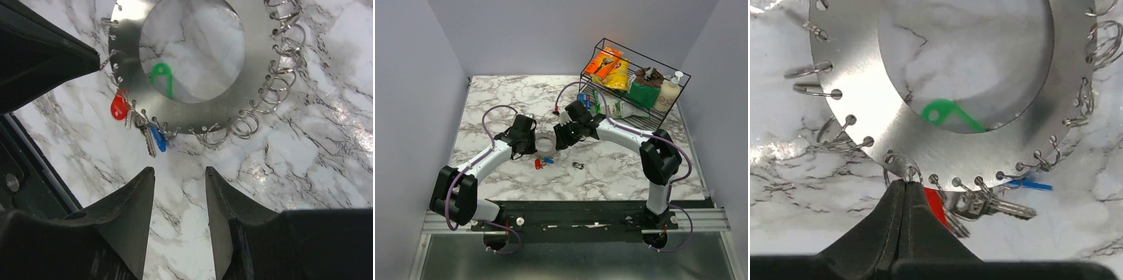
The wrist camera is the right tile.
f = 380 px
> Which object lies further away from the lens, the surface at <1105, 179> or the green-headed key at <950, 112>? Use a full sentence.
Comparing how far the surface at <1105, 179> and the green-headed key at <950, 112> are from the camera, the farther is the surface at <1105, 179>.
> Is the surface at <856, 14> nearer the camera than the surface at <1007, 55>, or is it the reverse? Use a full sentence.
Of the surface at <856, 14> and the surface at <1007, 55>, the one in front from the camera's view is the surface at <856, 14>.
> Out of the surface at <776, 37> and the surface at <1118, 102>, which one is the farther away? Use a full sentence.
In terms of distance to the camera, between the surface at <776, 37> and the surface at <1118, 102> the larger belongs to the surface at <1118, 102>.
